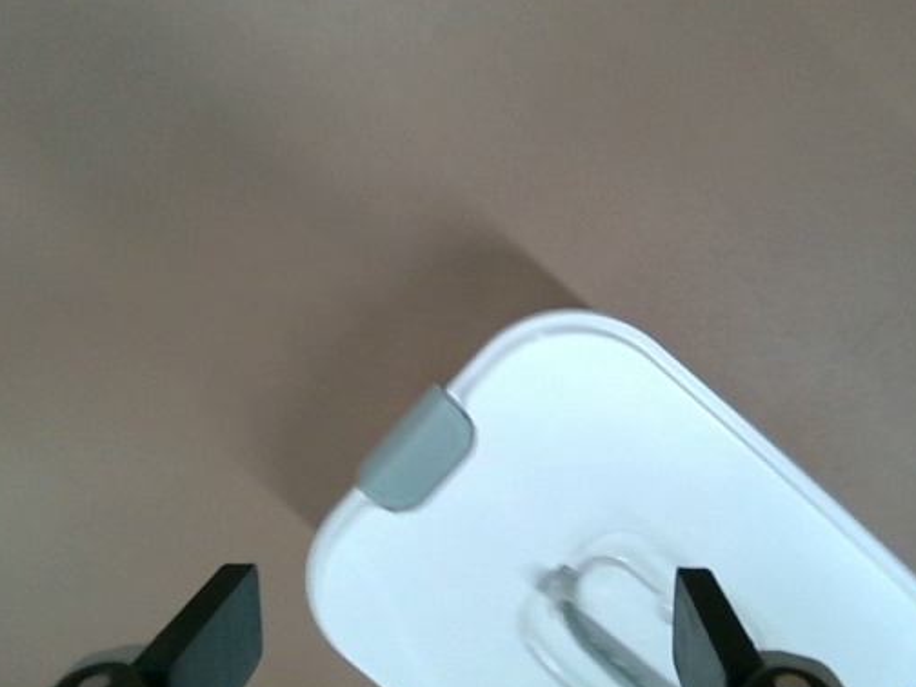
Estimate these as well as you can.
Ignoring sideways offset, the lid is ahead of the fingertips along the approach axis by 19.2 cm.
